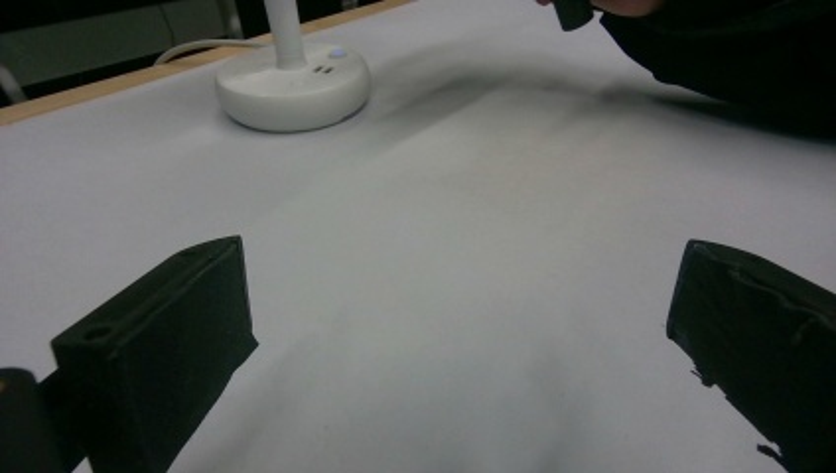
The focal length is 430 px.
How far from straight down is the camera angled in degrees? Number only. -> 49
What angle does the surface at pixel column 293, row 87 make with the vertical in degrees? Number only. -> 86
